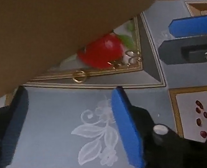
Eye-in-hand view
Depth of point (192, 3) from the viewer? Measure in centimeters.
25.1 cm.

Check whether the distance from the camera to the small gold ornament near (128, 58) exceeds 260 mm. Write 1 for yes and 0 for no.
0

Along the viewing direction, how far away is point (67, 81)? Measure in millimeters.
167 mm.

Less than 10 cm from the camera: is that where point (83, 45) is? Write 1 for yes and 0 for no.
0

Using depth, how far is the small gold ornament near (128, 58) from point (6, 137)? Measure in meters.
0.143 m.

